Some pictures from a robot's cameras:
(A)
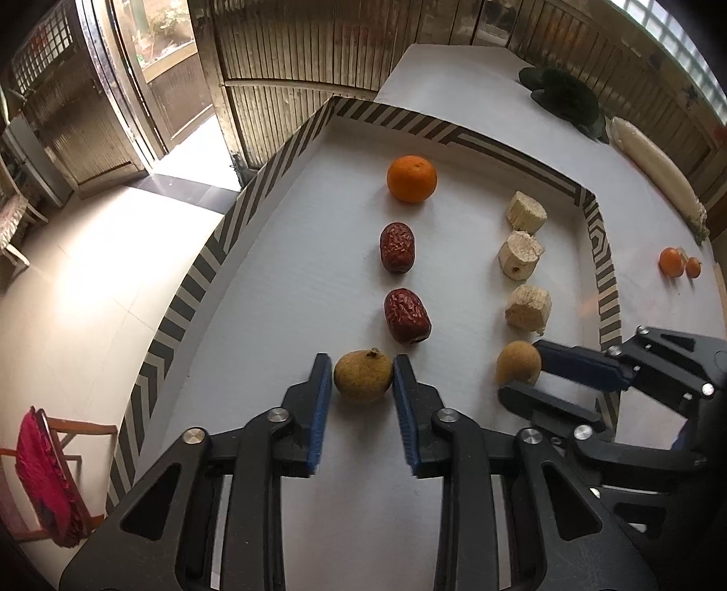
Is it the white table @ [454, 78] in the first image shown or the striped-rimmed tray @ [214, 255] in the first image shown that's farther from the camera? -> The white table.
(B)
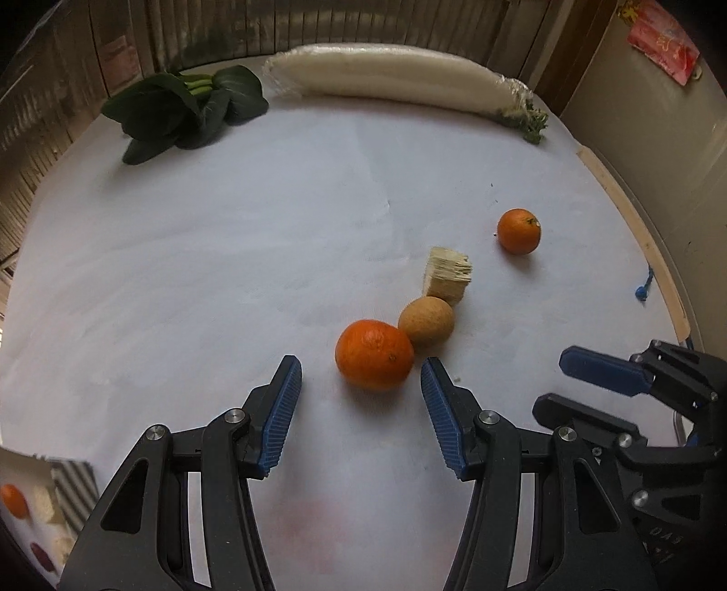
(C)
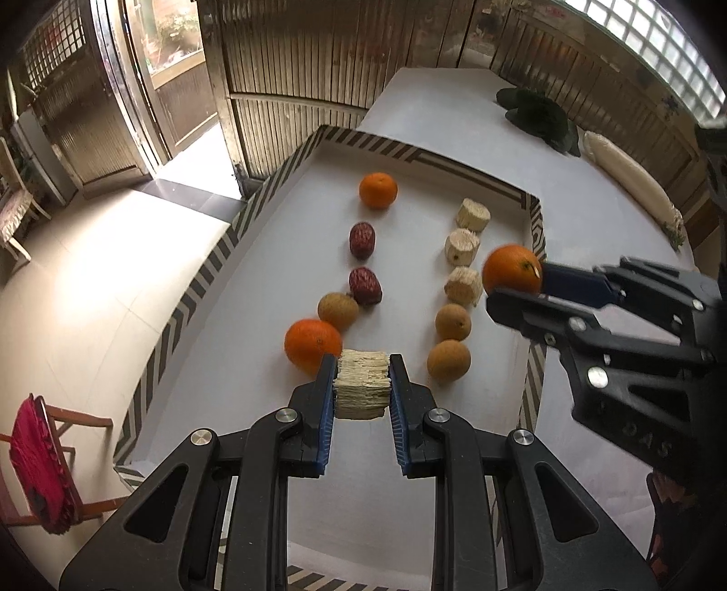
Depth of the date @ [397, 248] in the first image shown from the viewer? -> 142 mm.
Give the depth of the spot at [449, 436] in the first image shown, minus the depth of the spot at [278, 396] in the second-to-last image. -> -20 mm.
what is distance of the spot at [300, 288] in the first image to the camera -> 146 mm.
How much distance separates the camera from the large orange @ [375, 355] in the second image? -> 108 mm.
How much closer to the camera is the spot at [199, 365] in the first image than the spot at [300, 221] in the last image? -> 94 mm.
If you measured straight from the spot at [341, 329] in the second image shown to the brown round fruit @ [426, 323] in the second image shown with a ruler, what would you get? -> 43 mm.
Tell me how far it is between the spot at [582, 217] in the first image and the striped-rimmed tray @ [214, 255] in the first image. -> 262 mm.
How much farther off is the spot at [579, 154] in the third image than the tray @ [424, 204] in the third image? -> 109 mm.
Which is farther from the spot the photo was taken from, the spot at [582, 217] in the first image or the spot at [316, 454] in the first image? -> The spot at [582, 217] in the first image.
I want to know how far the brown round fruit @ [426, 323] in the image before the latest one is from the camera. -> 124 mm.
